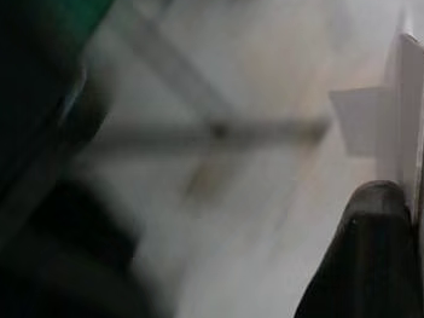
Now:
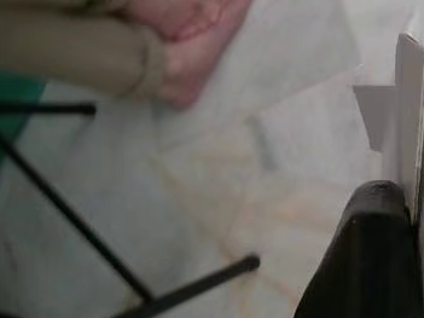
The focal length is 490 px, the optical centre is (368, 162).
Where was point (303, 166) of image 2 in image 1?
[374, 44]
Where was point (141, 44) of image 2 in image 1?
out of view
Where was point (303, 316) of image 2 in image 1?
on the gripper
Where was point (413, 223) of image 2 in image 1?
on the gripper
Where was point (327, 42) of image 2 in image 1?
out of view
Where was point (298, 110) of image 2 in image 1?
out of view
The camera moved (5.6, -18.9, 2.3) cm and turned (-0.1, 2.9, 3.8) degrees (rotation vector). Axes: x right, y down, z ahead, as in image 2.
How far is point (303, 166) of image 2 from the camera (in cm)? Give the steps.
In image 1: (374, 44)
Lens distortion: small
Without the rotation = (374, 44) rotated by (0.1, -2.9, -3.8) degrees = (341, 44)
Disparity in y = 44 - 166 = -122 px
Pixels from centre = 44 - 162 = -118 px
Depth = (focal length × move down - pixels from centre × move ahead) / disparity = (490 × (-18.9) - (-118) × 2.3) / (-122) = (-9261 - (-271.4)) / (-122) = -8989.6 / (-122) = 73.7 cm
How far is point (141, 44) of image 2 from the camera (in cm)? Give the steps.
In image 1: out of view, so can't triangulate
Depth ≈ 66.8 cm
